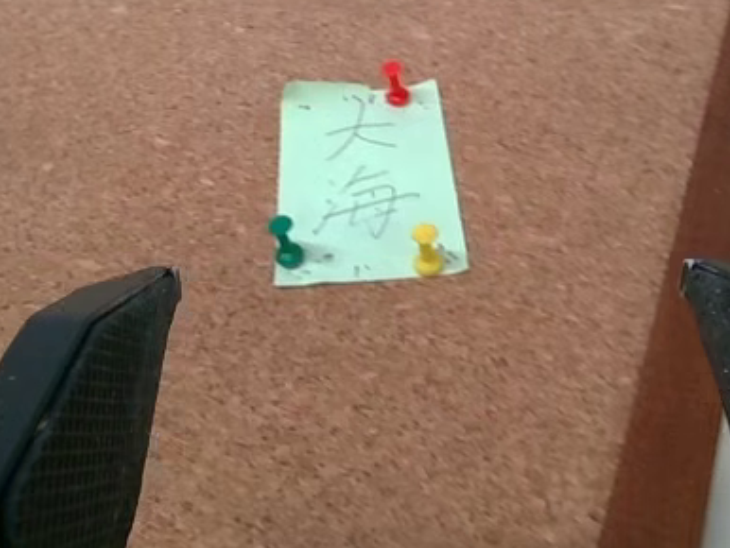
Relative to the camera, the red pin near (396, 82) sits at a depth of 9.0 in.
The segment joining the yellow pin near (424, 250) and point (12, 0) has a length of 8.6 in.
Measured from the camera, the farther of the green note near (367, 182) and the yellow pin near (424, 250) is the green note.
